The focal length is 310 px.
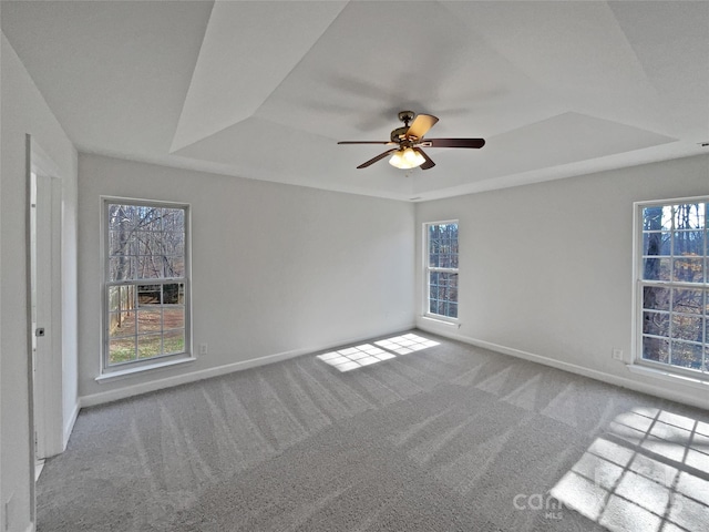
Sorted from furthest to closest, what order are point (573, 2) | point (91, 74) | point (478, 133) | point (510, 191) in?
point (510, 191), point (478, 133), point (91, 74), point (573, 2)

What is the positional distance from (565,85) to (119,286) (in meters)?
4.31

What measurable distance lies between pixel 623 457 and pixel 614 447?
115 mm

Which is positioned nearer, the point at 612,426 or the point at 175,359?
the point at 612,426

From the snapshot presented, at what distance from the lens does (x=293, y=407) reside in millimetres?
2938

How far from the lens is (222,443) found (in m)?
2.38

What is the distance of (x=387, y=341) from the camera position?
16.4 ft

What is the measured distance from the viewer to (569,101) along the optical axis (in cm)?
251

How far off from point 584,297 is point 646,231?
3.05 feet

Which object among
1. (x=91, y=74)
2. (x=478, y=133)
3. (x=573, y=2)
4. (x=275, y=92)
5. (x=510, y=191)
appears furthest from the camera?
(x=510, y=191)

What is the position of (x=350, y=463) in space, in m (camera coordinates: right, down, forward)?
(-0.03, 1.38, 2.17)

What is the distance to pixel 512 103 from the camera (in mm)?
2611

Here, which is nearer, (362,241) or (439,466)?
(439,466)

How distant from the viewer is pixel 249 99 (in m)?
2.49

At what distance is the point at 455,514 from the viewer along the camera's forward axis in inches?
68.9

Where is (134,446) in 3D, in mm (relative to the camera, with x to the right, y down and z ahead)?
(-1673, 1370, 2359)

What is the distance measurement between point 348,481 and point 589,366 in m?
3.29

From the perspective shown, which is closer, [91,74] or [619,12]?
[619,12]

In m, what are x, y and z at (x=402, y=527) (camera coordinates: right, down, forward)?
(0.26, 1.41, 1.67)

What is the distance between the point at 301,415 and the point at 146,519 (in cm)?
128

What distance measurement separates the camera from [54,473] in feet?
6.77

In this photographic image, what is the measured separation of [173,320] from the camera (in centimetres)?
344

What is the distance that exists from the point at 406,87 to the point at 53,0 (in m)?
1.98
